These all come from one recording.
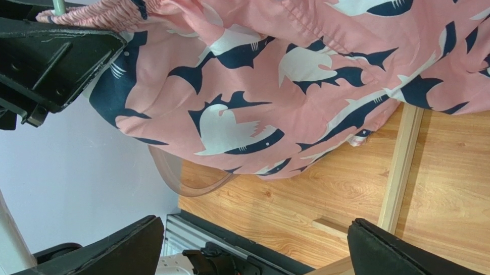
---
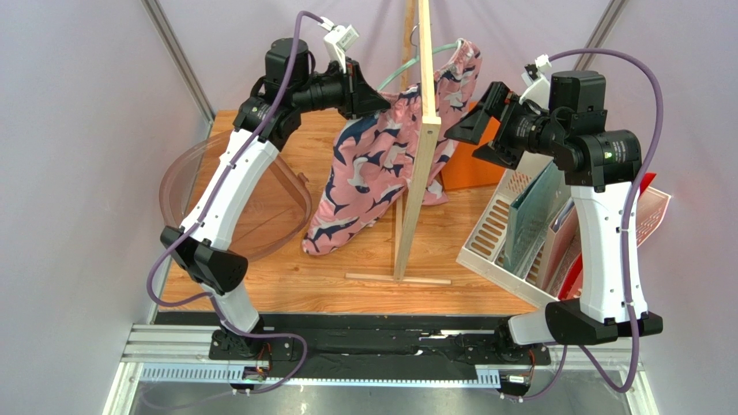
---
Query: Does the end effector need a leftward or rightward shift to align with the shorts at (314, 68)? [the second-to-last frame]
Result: right
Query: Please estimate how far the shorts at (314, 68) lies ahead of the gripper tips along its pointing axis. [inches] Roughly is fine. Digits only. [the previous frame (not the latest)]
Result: 9
